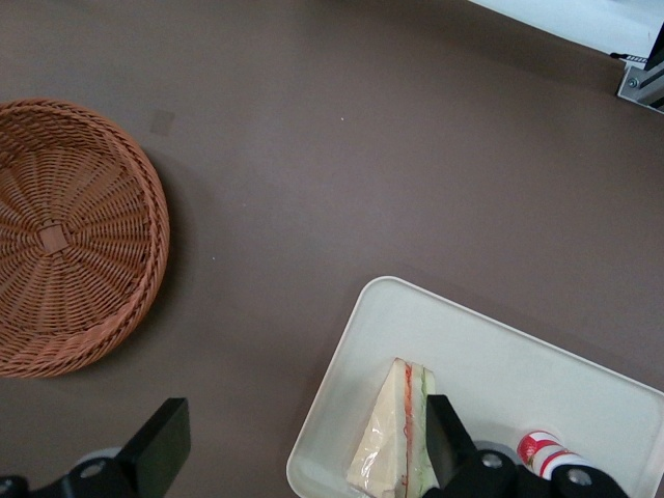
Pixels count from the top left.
If I'm looking through this camera, how far away is the spot at pixel (x=363, y=86)?
Answer: 47.0 cm
the depth at the round reddish-brown wicker basket near (x=62, y=233)?
Answer: 45.7 cm
Tell me the distance between the camera and the cream tray near (x=498, y=362).
Answer: 44.8 cm
What's the depth of the sandwich near (x=399, y=435) in this frame?
Answer: 43.3 cm
Any idea how far the sandwich near (x=399, y=435) is from the cream tray near (x=498, y=362)?
Answer: 13.6 cm
What's the distance between the round reddish-brown wicker basket near (x=62, y=233) and the spot at pixel (x=473, y=260)?
Answer: 47.0 cm
What's the camera's distance to the spot at pixel (x=60, y=68)?
Answer: 47.9 cm
